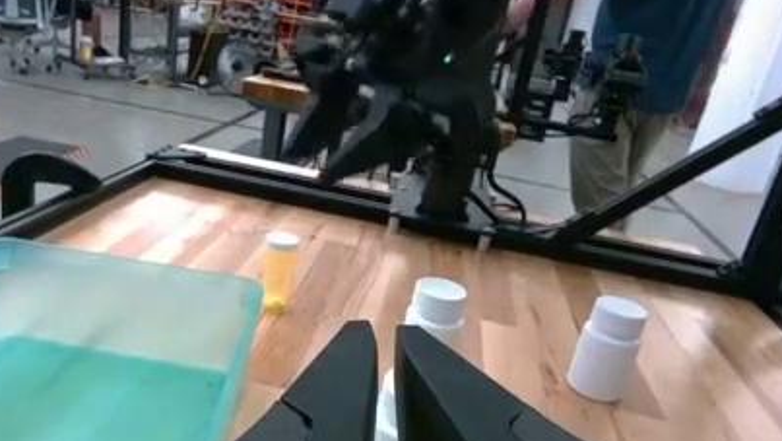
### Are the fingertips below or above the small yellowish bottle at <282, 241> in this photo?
In the photo, the fingertips are below the small yellowish bottle at <282, 241>.

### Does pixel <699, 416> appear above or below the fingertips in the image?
In the image, pixel <699, 416> is below the fingertips.

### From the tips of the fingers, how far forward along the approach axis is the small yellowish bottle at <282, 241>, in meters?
Around 0.403 meters forward.

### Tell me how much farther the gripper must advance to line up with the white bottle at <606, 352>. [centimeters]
30.6 centimeters or so.

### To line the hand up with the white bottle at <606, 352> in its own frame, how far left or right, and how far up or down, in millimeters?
It's 187 millimeters right and 170 millimeters down in the gripper's frame.

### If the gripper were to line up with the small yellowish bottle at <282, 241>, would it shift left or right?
left

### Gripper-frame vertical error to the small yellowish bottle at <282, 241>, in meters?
You'd move 0.119 meters down.

